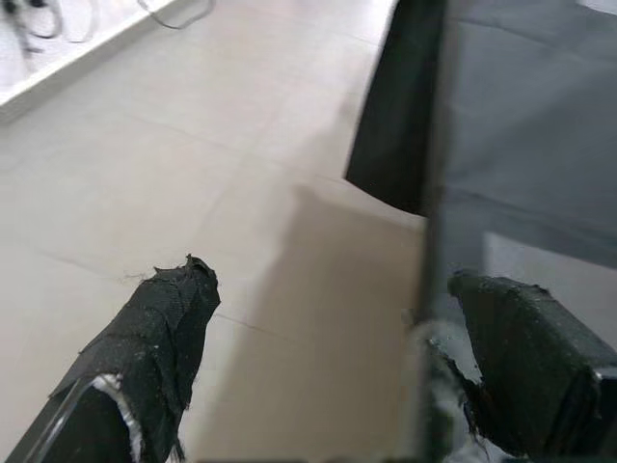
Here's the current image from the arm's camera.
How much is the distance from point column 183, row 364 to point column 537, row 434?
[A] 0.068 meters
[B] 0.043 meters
A
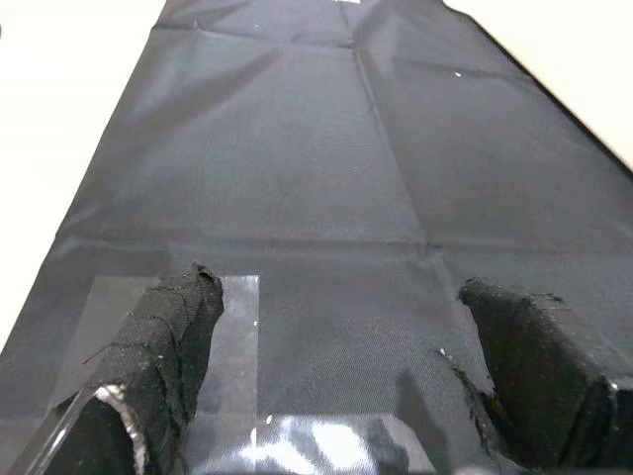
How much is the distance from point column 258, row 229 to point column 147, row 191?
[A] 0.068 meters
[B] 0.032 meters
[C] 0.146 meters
A
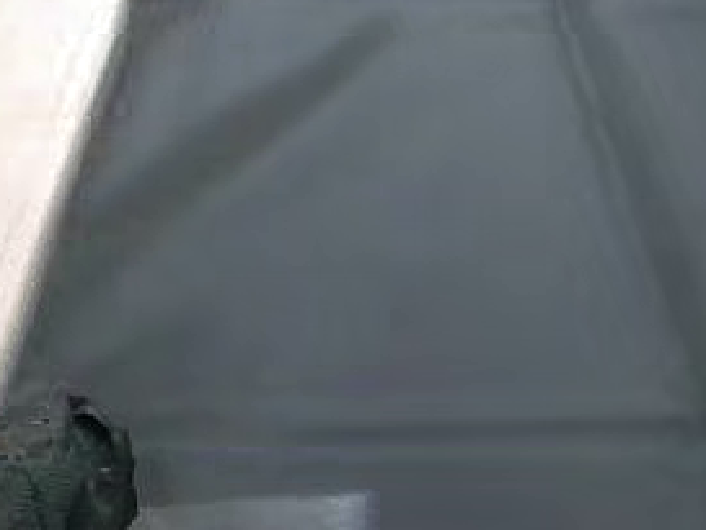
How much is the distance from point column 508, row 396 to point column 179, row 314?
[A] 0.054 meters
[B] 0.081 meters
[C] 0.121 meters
B
